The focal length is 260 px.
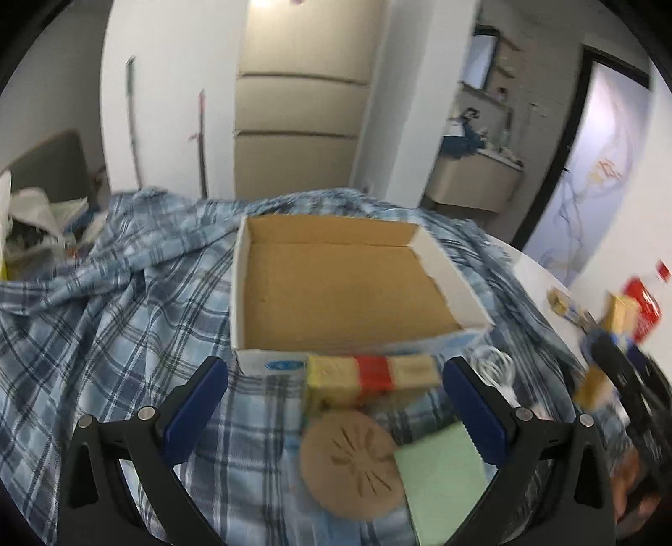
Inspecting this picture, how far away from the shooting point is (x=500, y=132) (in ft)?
4.93

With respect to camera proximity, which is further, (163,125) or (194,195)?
(194,195)

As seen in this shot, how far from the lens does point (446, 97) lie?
95.4 centimetres

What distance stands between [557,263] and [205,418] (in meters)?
2.13

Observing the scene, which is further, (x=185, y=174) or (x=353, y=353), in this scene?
(x=185, y=174)

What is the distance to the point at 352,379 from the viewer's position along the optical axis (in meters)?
0.15

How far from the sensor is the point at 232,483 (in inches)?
4.94

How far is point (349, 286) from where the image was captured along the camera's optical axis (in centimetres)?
28.6

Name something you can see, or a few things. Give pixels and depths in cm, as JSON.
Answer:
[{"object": "round brown coaster", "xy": [350, 464], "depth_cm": 12.8}, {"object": "box", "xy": [336, 289], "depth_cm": 27.9}]

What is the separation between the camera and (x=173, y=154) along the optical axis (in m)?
1.17

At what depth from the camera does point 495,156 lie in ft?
4.02

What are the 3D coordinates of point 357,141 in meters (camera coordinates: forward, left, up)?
(0.991, -0.091, 0.611)

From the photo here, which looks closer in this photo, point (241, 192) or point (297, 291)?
point (297, 291)

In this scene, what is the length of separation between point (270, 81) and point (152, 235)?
2.723ft

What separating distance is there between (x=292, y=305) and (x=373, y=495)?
0.18 m

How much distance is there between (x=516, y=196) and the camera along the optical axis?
1.60m

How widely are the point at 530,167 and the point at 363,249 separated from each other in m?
1.99

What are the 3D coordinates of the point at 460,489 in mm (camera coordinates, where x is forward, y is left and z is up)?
(123, -88, -146)
